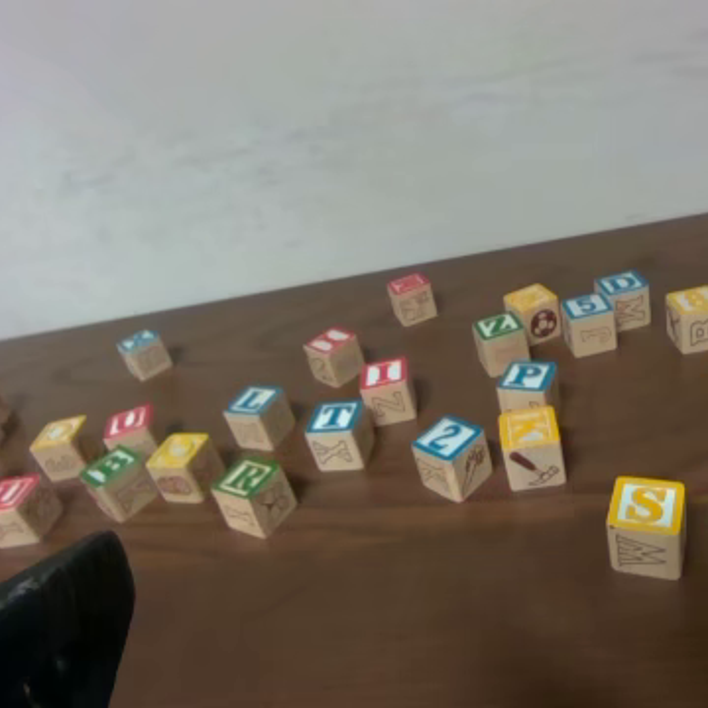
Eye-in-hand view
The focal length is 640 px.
For a person standing opposite the camera and facing it, which side of the red-faced cube @ x=384, y=376 is the block @ x=648, y=502 on from their point of view, right or left?
[A] left
[B] right
=> [A]
If a crop mistakenly cut the block @ x=648, y=502 out of the photo, which half was removed, right or left?
[A] left
[B] right
=> [B]
Does the red-faced cube @ x=384, y=376 fail to be nearer the lens than the block @ x=648, y=502?
[A] no
[B] yes
=> [B]
Which of the red-faced cube @ x=384, y=376 or the block @ x=648, y=502 leaves more empty space between itself and the bottom of the image?
[A] the block
[B] the red-faced cube
=> [B]
